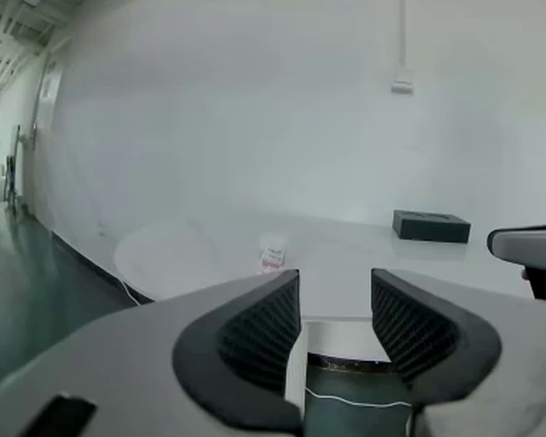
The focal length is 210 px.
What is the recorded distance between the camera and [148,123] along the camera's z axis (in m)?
1.094

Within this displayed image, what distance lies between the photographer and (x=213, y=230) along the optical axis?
0.647m

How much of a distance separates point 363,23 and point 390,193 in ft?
2.434

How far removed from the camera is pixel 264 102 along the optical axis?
82.1 cm

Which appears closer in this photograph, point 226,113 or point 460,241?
point 460,241

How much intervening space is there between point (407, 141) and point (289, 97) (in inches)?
19.92

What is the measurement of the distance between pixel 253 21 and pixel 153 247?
3.321 ft

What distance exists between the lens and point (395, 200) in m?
0.711

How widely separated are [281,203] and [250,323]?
0.804 m

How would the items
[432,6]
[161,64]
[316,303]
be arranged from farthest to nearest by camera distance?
[161,64] > [432,6] > [316,303]

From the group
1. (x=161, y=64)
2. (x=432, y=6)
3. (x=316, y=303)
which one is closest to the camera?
(x=316, y=303)

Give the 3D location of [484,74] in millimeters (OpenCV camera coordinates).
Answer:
(820, -553, 436)

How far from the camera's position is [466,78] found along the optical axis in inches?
18.82

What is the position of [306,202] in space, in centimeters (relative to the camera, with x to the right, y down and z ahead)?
(13.1, -6.2, 84.4)

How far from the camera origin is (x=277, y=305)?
106mm

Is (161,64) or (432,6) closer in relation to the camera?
(432,6)

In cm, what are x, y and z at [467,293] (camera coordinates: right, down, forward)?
(7.5, 3.6, 6.4)

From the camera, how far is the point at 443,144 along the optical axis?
1.929ft

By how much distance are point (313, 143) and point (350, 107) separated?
20.2 centimetres

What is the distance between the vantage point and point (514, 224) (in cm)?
53.2

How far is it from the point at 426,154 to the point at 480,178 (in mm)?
253

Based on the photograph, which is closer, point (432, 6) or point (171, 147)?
point (432, 6)

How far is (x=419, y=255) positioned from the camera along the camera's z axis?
0.478 m
